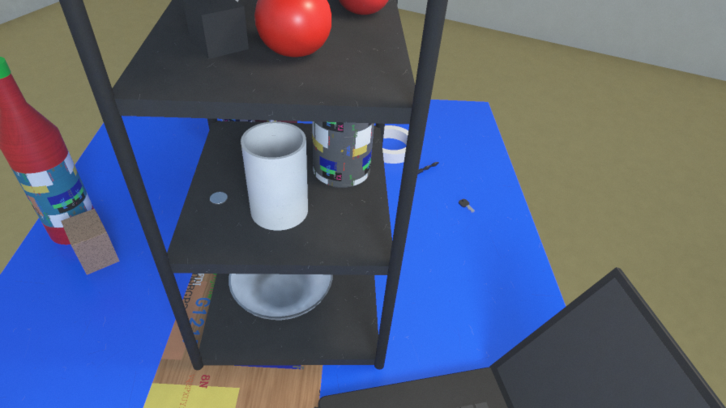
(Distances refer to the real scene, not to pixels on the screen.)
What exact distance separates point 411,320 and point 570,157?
2.21 metres

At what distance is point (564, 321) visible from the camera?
22.93 inches

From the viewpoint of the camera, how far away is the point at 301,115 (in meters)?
0.39

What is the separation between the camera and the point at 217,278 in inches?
28.93

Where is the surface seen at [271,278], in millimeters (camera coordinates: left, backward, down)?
(140, -734, 114)

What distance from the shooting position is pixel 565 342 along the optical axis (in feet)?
1.88

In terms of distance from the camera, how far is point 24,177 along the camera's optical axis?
689 mm

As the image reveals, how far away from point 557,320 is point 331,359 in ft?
0.96

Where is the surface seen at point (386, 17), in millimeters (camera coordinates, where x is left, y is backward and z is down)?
(-25, -514, -199)

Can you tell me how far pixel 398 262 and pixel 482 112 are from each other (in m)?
0.75

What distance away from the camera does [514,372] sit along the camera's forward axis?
62.1cm

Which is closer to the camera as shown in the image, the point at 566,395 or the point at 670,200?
the point at 566,395

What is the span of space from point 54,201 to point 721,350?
2.15m

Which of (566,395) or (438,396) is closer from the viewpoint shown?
(566,395)

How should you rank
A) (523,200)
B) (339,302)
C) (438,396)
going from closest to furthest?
(438,396), (339,302), (523,200)

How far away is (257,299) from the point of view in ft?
2.31

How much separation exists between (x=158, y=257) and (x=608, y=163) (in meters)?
2.62

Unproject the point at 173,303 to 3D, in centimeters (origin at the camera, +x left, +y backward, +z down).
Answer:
(21.1, -53.8, 11.1)

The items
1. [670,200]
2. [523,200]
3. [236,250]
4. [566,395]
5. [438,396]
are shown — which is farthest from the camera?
[670,200]

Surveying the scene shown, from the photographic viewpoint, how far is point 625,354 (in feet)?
1.68

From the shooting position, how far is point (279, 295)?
0.71 meters

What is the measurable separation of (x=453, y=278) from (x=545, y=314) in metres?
0.15

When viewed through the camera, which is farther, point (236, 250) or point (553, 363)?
point (553, 363)
